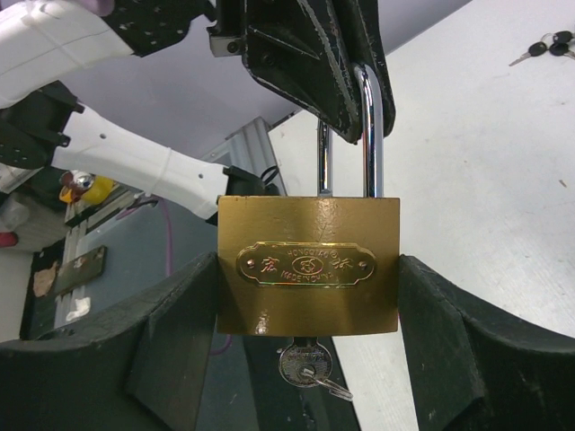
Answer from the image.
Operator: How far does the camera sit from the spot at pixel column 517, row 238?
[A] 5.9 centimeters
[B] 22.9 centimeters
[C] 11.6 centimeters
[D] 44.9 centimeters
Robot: D
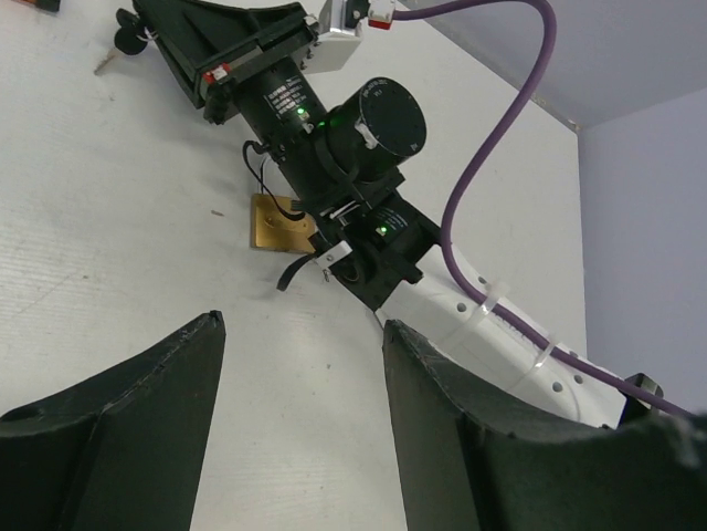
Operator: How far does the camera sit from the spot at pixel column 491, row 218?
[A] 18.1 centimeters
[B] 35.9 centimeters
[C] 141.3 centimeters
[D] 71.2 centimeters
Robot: D
